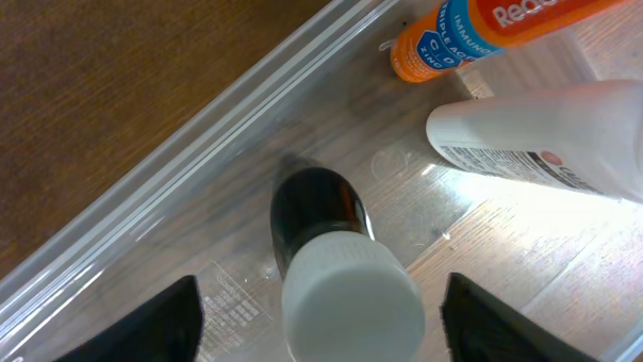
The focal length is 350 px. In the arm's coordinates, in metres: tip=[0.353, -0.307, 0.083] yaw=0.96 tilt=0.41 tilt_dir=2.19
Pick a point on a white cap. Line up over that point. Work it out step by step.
White cap: pixel (341, 282)
Going straight down, the gripper lands at: (322, 293)
Error right in the picture: about 0.001 m
Error up in the picture: about 0.011 m
Picture right, in the arm's axes = (cos(yaw), sin(yaw)) = (cos(0.96), sin(0.96)) = (0.574, 0.819)
Picture up, in the arm's axes = (-sin(yaw), cos(yaw)) = (-0.819, 0.574)
Move = error right * picture right + error up * picture up = 0.001 * (0.574, 0.819) + 0.011 * (-0.819, 0.574) = (-0.008, 0.007) m
New position = tip + move = (0.353, -0.307) + (-0.008, 0.007) = (0.345, -0.300) m
Distance to move = sqrt((-0.008)^2 + 0.007^2) = 0.011 m
Already lined up (within 0.02 m)? 0.011 < 0.02, so yes
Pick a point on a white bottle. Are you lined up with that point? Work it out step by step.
White bottle: pixel (559, 138)
Going straight down, the gripper lands at: (322, 293)
Error right in the picture: about 0.074 m
Error up in the picture: about 0.043 m
Picture right, in the arm's axes = (cos(yaw), sin(yaw)) = (cos(0.96), sin(0.96)) = (0.574, 0.819)
Picture up, in the arm's axes = (-sin(yaw), cos(yaw)) = (-0.819, 0.574)
Move = error right * picture right + error up * picture up = 0.074 * (0.574, 0.819) + 0.043 * (-0.819, 0.574) = (0.007, 0.085) m
New position = tip + move = (0.353, -0.307) + (0.007, 0.085) = (0.360, -0.222) m
Distance to move = sqrt(0.007^2 + 0.085^2) = 0.085 m
Lined up (within 0.02 m)? 0.085 >= 0.02, so no
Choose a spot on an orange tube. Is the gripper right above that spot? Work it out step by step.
Orange tube: pixel (484, 22)
Going straight down, the gripper lands at: (322, 293)
Error right in the picture: about 0.054 m
Error up in the picture: about 0.081 m
Picture right, in the arm's axes = (cos(yaw), sin(yaw)) = (cos(0.96), sin(0.96)) = (0.574, 0.819)
Picture up, in the arm's axes = (-sin(yaw), cos(yaw)) = (-0.819, 0.574)
Move = error right * picture right + error up * picture up = 0.054 * (0.574, 0.819) + 0.081 * (-0.819, 0.574) = (-0.035, 0.091) m
New position = tip + move = (0.353, -0.307) + (-0.035, 0.091) = (0.318, -0.216) m
Distance to move = sqrt((-0.035)^2 + 0.091^2) = 0.097 m
Lined up (within 0.02 m)? 0.097 >= 0.02, so no
